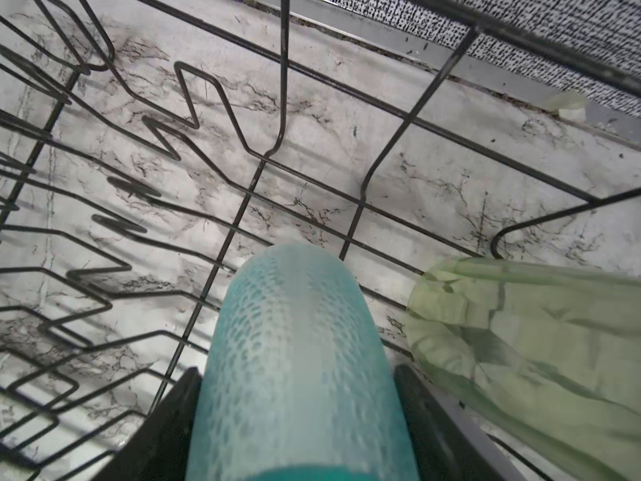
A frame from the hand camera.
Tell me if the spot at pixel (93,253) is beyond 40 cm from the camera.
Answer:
No.
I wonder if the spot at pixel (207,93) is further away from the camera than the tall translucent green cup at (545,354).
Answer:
Yes.
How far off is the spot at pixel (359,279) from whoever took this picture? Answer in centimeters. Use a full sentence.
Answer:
The spot at pixel (359,279) appears at a camera distance of 21.1 cm.
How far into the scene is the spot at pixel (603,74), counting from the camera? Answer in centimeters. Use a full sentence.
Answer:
Along the camera's viewing axis, the spot at pixel (603,74) is 10.6 cm out.
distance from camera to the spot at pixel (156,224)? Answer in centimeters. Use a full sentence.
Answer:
The range from the camera to the spot at pixel (156,224) is 19.5 cm.
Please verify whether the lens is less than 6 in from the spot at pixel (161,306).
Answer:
No.
